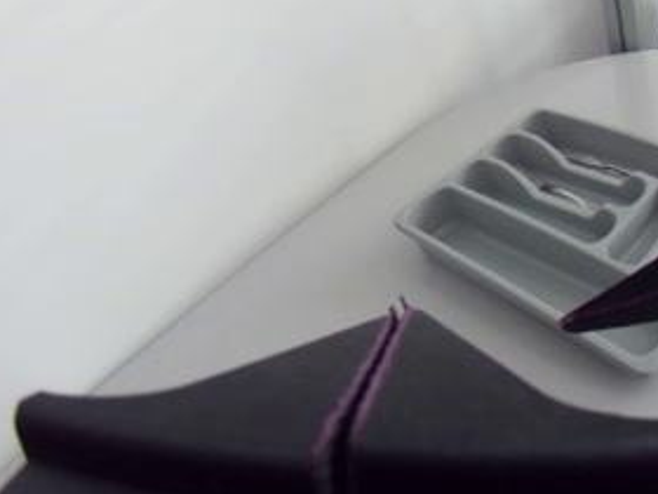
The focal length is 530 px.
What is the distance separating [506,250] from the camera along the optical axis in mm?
601

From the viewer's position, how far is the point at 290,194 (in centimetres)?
83.5

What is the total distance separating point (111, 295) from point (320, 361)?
722 mm

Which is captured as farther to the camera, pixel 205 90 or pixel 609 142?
pixel 205 90

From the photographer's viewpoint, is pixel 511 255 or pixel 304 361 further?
pixel 511 255

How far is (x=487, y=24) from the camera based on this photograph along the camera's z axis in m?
0.940

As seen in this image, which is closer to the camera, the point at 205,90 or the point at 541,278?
the point at 541,278

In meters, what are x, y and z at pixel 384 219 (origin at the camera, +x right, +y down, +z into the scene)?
(0.078, -0.038, 0.755)

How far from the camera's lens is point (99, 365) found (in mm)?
747

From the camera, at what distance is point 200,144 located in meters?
0.730

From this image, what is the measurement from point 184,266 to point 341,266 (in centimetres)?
24.1

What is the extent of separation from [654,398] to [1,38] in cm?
80.2

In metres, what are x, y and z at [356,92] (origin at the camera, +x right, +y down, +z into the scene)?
(0.041, -0.249, 0.838)

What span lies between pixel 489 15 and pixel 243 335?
749 mm

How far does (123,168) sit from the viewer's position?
26.81 inches

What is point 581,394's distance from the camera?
0.431 meters

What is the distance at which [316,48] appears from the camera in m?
0.772
